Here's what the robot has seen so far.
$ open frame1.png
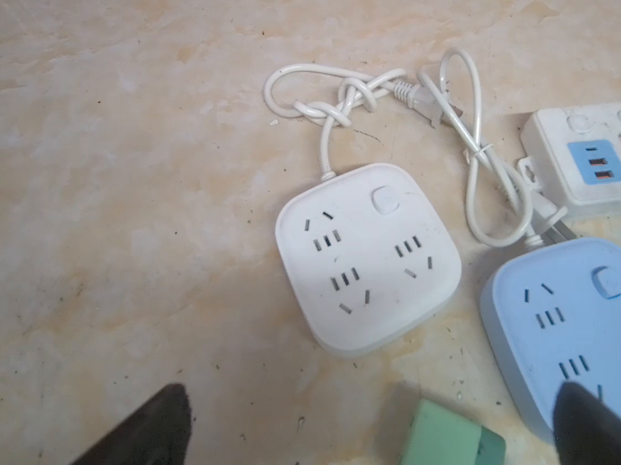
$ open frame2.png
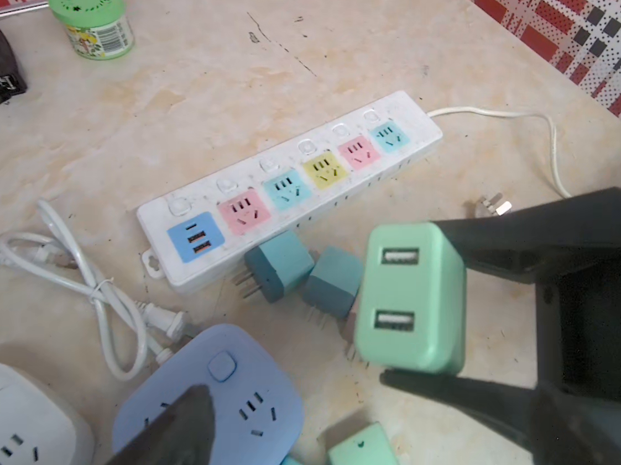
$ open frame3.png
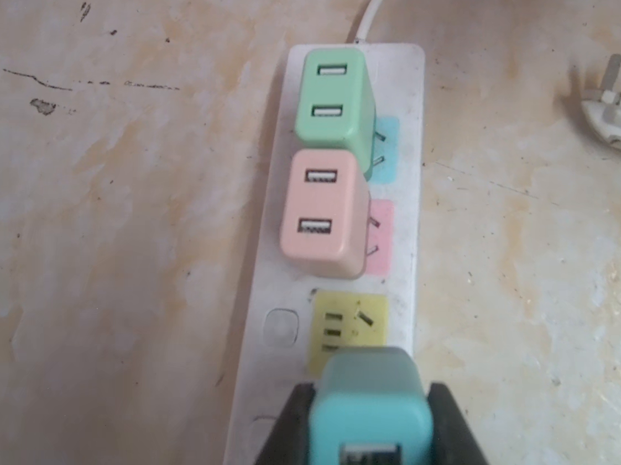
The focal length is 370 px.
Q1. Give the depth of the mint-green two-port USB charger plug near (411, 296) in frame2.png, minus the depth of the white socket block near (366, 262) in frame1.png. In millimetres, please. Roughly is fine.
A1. -112mm.

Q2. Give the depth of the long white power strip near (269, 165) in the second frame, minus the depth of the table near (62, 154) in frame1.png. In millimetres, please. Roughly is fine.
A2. 50mm.

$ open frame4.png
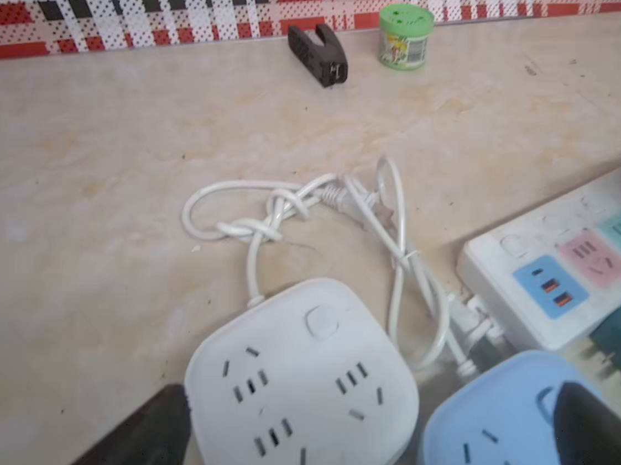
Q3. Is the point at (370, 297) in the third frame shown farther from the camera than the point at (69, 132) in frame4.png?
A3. No.

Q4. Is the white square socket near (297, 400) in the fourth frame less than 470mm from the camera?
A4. Yes.

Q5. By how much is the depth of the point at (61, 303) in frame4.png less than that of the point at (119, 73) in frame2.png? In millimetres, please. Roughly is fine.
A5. 177mm.

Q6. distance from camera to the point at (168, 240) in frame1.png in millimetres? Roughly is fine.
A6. 272mm.

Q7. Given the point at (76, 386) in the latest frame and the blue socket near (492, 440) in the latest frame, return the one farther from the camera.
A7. The point at (76, 386) in the latest frame.

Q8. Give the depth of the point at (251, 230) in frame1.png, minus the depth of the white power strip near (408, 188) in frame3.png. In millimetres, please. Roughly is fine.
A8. 94mm.

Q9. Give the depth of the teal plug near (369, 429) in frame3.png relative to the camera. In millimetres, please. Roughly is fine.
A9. 77mm.

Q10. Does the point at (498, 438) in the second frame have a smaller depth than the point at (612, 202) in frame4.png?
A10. No.

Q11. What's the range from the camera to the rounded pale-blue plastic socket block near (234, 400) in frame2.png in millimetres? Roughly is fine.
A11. 272mm.

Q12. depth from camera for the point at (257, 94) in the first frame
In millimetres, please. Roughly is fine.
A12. 318mm.

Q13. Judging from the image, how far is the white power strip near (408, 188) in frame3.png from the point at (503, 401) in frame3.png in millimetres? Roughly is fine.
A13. 105mm.

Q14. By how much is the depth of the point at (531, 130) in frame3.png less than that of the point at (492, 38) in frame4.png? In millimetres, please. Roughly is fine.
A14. 299mm.

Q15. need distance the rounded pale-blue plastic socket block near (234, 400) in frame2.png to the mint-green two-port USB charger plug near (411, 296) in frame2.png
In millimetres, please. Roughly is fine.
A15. 201mm.

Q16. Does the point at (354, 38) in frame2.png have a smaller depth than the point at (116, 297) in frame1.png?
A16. No.

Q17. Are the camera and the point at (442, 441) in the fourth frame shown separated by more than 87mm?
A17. Yes.

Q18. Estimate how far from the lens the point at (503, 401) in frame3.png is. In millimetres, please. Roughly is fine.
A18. 172mm.

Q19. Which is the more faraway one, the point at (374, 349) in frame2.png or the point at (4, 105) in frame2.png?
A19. The point at (4, 105) in frame2.png.

